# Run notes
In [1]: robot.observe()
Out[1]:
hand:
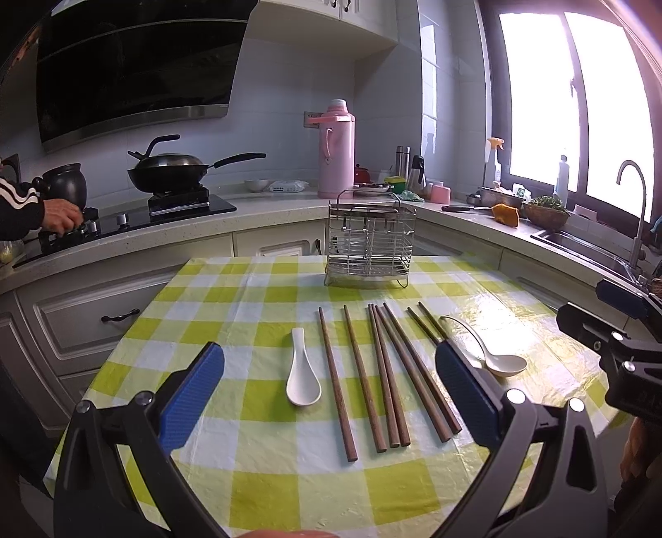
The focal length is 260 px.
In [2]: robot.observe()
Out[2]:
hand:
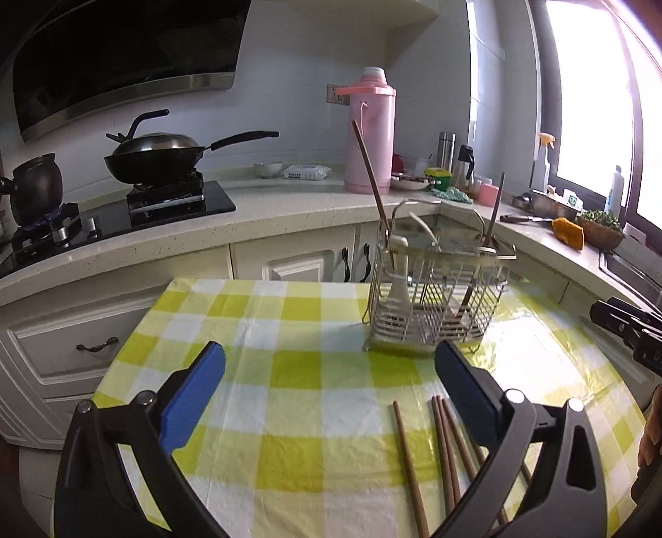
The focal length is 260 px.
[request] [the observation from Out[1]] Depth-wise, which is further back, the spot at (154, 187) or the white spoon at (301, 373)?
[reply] The spot at (154, 187) is further.
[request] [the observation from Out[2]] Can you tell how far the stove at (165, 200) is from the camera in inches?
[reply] 20.6 inches, roughly.
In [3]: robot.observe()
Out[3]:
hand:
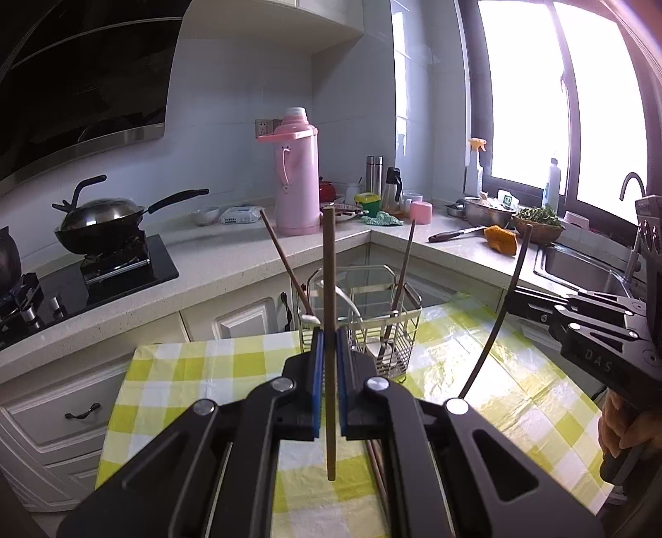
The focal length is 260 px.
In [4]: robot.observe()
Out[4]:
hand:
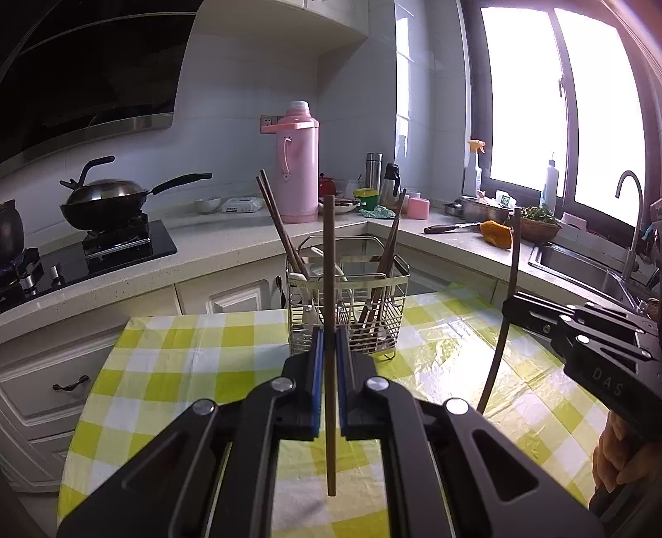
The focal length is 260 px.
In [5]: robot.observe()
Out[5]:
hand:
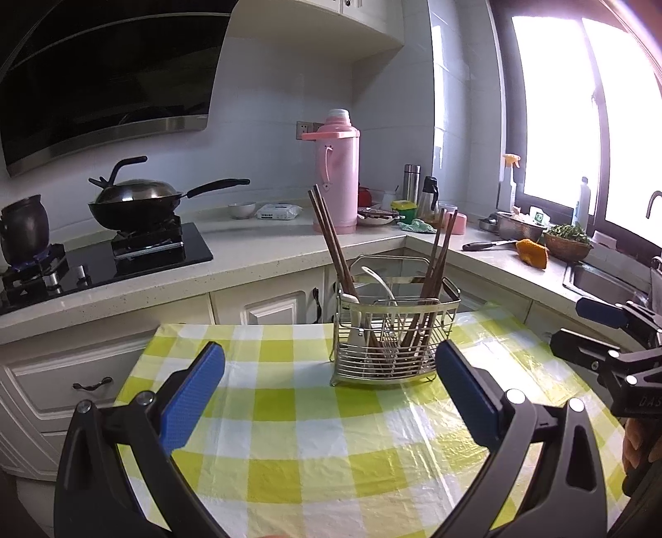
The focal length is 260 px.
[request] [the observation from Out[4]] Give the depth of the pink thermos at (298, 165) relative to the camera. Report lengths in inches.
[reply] It's about 26.2 inches away.
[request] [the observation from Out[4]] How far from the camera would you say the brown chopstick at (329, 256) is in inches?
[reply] Estimated at 4.8 inches.
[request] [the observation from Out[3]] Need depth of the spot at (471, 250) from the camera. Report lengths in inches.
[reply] 24.3 inches.
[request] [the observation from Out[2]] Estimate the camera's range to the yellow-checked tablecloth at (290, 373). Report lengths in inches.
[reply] Estimated at 10.5 inches.
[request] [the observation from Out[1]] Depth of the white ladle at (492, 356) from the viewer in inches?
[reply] Close to 11.1 inches.
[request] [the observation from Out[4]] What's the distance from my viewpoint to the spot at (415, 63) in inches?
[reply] Estimated at 31.6 inches.
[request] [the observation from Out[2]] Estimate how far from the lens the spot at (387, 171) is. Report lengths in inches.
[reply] Roughly 25.6 inches from the viewpoint.
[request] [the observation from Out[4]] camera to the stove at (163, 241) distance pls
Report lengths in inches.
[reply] Looks like 22.1 inches.
